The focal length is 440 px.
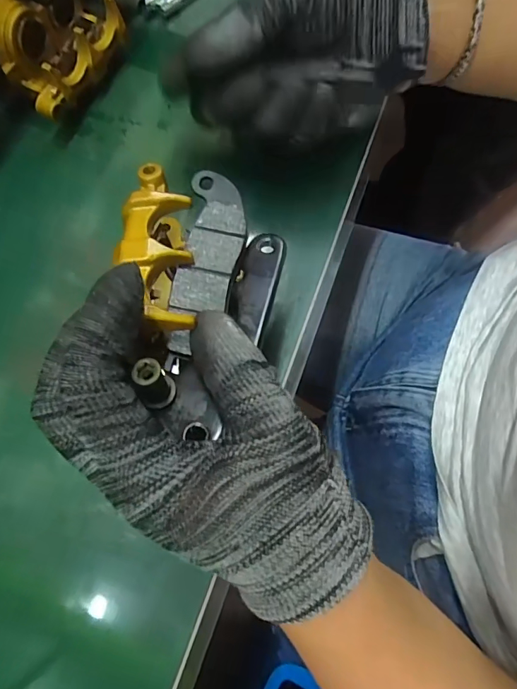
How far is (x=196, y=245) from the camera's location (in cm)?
19.4

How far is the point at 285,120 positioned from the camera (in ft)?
0.73

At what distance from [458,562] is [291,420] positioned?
0.607ft

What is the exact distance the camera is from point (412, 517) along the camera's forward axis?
0.940 feet

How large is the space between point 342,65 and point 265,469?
188mm

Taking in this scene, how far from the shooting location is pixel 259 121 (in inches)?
8.86

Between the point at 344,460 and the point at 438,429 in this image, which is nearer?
the point at 438,429

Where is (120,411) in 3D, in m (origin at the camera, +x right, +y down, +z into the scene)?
(-0.045, 0.022, 0.142)

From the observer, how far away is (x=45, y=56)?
276 mm

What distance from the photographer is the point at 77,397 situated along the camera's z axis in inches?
5.47

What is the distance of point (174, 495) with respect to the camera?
0.468 ft

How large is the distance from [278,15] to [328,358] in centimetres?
29.3

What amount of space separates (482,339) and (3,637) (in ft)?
1.10

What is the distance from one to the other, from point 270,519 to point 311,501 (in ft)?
0.05

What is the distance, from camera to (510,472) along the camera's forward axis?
214mm

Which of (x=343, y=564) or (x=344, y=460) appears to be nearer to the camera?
(x=343, y=564)

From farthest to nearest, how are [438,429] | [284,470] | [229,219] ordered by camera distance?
[438,429]
[229,219]
[284,470]

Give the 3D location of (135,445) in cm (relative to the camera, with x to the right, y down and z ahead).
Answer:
(-4.0, 3.3, 14.2)

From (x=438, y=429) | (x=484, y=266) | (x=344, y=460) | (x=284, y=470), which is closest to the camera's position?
(x=284, y=470)

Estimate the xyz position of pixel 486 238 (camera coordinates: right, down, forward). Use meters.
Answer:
(0.496, -0.230, 0.987)

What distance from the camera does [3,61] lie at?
0.859ft

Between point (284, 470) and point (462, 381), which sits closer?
point (284, 470)

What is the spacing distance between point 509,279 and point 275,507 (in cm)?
25.9
